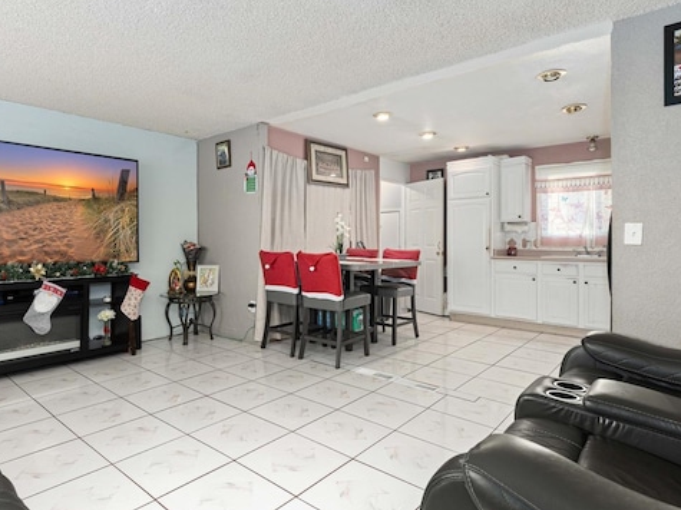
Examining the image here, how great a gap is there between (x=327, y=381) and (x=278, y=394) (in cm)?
47

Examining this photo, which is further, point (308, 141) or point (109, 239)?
point (308, 141)

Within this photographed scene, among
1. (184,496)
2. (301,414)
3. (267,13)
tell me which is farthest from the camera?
(301,414)

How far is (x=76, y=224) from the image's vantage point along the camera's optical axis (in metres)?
3.75

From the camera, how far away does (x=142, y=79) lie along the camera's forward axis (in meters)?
3.06

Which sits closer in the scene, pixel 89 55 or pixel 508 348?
pixel 89 55

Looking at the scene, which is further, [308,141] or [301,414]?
[308,141]

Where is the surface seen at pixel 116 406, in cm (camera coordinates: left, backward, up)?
(153, -274, -103)

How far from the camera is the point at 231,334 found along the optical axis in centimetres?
471

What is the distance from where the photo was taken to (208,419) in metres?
2.58

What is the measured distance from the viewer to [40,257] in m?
3.52

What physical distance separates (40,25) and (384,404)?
10.4ft

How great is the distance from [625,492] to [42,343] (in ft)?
13.7

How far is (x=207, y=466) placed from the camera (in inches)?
80.5

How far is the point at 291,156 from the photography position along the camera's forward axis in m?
4.80

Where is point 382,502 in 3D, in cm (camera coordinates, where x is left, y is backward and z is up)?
(-17, -184, -105)

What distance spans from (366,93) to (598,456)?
10.1 ft

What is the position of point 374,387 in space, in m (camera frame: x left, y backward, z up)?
(-0.25, -3.23, -1.00)

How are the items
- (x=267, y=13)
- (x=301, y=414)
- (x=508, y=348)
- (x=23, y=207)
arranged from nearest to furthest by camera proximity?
(x=267, y=13)
(x=301, y=414)
(x=23, y=207)
(x=508, y=348)

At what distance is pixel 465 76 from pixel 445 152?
300cm

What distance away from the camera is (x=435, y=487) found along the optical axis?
1.03m

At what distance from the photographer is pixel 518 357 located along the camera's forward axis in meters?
4.19

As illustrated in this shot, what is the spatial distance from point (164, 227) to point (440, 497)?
14.4 ft
